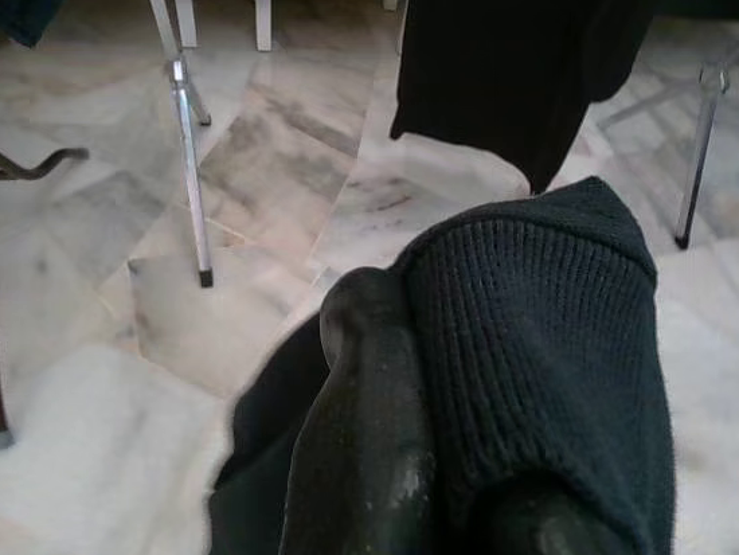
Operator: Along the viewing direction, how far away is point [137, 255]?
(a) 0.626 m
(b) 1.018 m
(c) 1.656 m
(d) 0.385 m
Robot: b
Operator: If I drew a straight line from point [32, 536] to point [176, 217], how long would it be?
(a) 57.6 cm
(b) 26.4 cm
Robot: a
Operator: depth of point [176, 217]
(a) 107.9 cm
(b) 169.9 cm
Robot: a
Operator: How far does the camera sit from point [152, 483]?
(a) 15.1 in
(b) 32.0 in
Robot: b
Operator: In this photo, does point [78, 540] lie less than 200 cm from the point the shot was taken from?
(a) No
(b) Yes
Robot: b
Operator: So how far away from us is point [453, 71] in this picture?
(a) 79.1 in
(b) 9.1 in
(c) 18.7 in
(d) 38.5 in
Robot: d
